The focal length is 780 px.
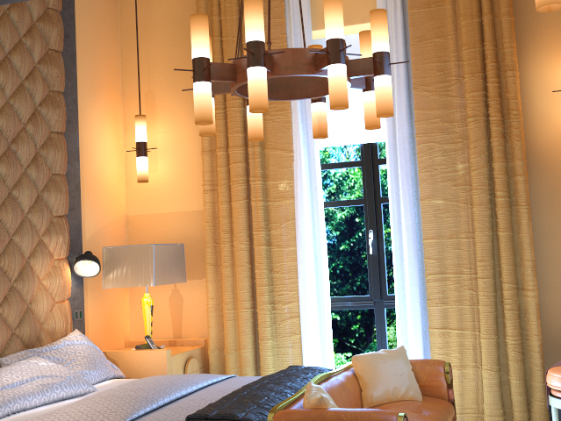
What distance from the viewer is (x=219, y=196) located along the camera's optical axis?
592 cm

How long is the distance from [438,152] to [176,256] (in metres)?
2.08

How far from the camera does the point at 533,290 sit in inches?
202

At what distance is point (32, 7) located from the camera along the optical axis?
532 cm

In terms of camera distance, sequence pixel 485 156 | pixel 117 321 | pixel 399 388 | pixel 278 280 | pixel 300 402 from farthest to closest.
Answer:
pixel 117 321, pixel 278 280, pixel 485 156, pixel 399 388, pixel 300 402

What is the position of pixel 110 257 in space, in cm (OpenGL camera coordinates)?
(-122, -34, -568)

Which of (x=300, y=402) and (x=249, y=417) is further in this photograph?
(x=300, y=402)

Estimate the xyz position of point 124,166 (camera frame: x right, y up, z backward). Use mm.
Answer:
(-1280, 366, -6458)

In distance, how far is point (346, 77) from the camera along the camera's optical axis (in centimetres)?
352

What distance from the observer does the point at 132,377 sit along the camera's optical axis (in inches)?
219

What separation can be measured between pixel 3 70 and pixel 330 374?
9.15 feet

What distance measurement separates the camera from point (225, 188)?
5913 mm

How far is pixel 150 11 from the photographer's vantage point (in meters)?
6.43

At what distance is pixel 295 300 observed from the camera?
5.77m

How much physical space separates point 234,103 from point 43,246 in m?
1.74

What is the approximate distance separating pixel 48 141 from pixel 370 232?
7.96 feet

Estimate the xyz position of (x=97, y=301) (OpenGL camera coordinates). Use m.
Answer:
(-1.38, -0.68, -5.97)

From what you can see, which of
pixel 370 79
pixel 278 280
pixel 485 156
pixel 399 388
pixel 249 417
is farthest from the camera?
pixel 278 280

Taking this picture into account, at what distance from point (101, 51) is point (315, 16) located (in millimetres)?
1737

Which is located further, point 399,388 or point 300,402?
point 399,388

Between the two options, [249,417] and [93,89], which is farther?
[93,89]

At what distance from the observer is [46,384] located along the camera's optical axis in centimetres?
447

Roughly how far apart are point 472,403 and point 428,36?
2.58m
